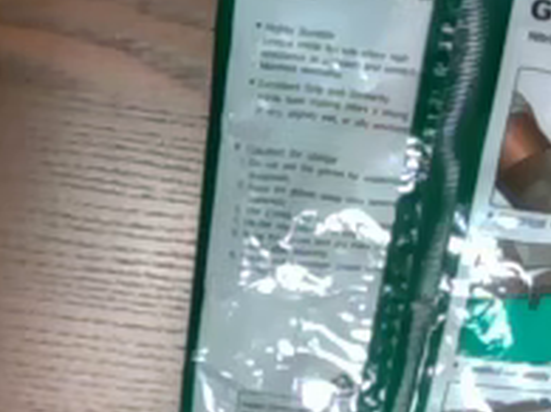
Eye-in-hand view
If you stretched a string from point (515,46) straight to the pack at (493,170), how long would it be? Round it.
Approximately 3 cm
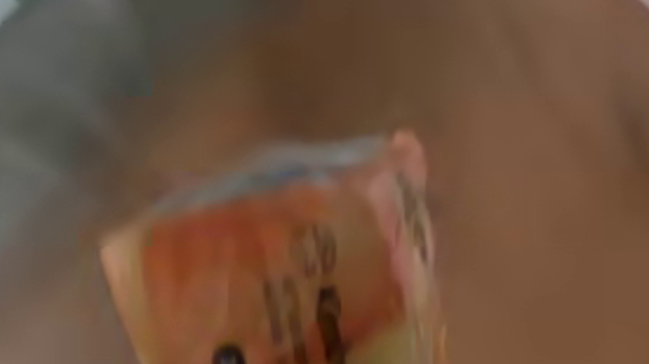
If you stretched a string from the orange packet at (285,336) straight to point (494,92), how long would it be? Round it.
Approximately 51 cm
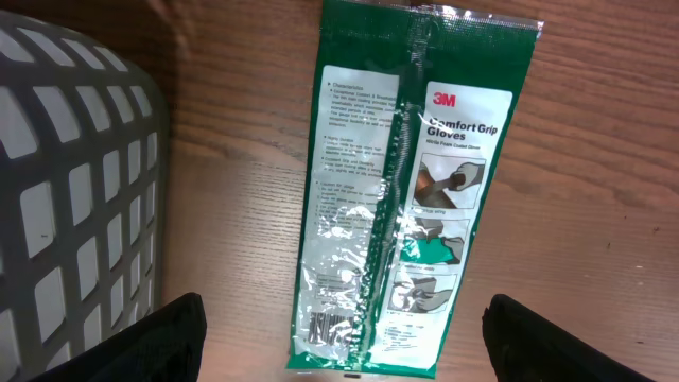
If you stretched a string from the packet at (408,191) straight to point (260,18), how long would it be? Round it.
Approximately 15 cm
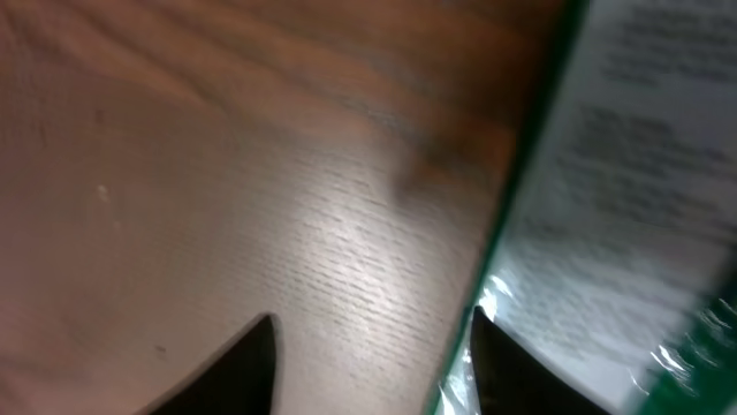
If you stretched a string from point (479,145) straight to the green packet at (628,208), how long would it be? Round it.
Approximately 5 cm
